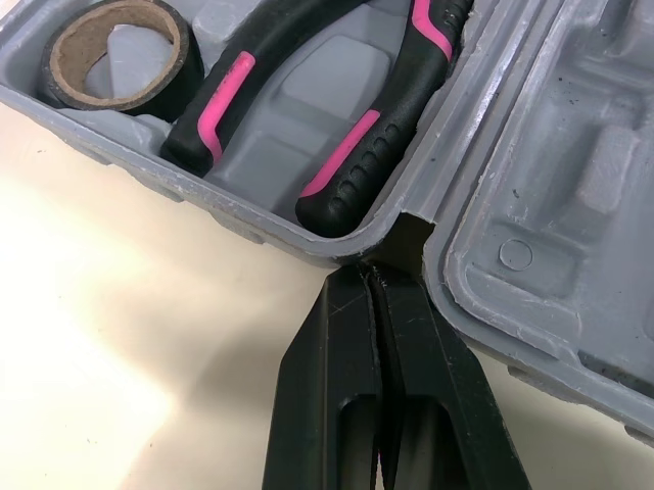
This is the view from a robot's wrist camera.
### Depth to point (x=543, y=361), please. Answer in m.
It's roughly 0.071 m from the lens.

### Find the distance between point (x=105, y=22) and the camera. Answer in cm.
About 11.5 cm.

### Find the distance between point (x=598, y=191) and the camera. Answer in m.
Around 0.094 m.

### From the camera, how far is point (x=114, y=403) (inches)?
Somewhere near 3.9 in.

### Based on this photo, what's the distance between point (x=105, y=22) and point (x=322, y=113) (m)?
It comes to 0.070 m.

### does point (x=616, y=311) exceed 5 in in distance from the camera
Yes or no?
no

